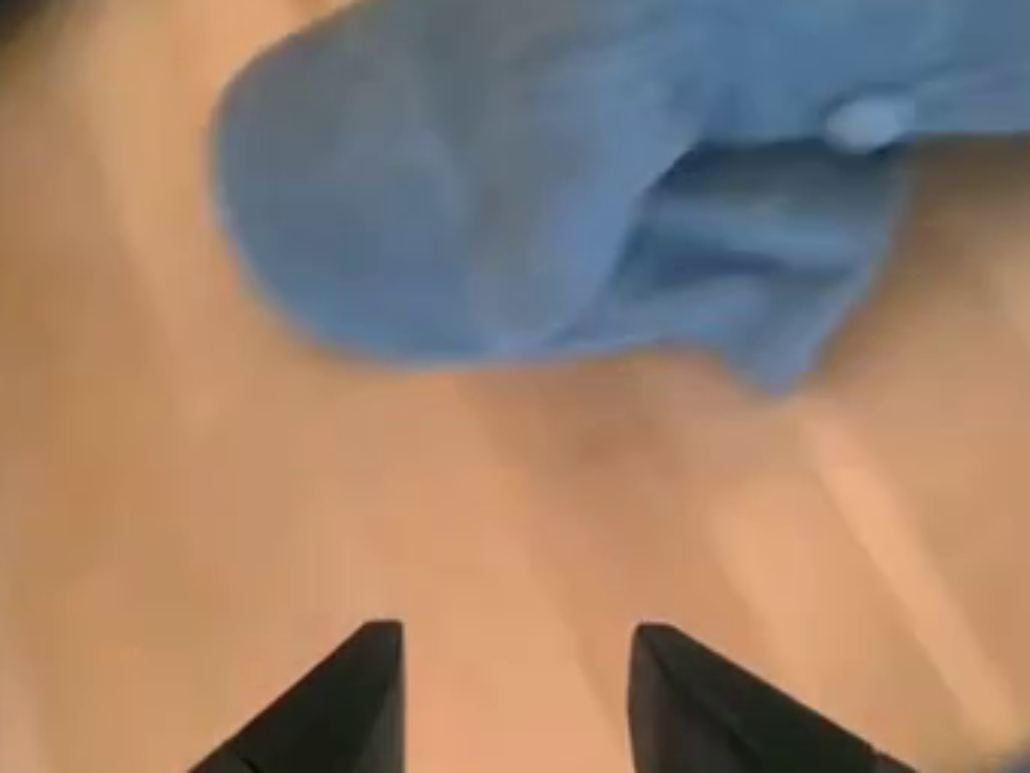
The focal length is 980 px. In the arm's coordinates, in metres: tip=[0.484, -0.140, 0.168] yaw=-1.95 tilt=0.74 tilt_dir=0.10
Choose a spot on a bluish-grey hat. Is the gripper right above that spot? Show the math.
Bluish-grey hat: pixel (675, 149)
Spot straight below the gripper: (723, 761)
Offset right in the picture ≈ 0.011 m (measured in the arm's xy plane; from this camera angle, the point appears left of the landing spot)
Offset up in the picture ≈ 0.123 m
Picture right, in the arm's axes = (cos(yaw), sin(yaw)) = (cos(-1.95), sin(-1.95)) = (-0.370, -0.929)
Picture up, in the arm's axes = (-sin(yaw), cos(yaw)) = (0.929, -0.370)
Move = offset right · picture right + offset up · picture up = 0.011 · (-0.370, -0.929) + 0.123 · (0.929, -0.370) = (0.110, -0.056) m
Goal = tip + move = (0.484, -0.140) + (0.110, -0.056) = (0.594, -0.196) m
Distance to move = √(0.110² + (-0.056)²) = 0.123 m
Lined up (within 0.02 m)? 0.123 ≥ 0.02, so no
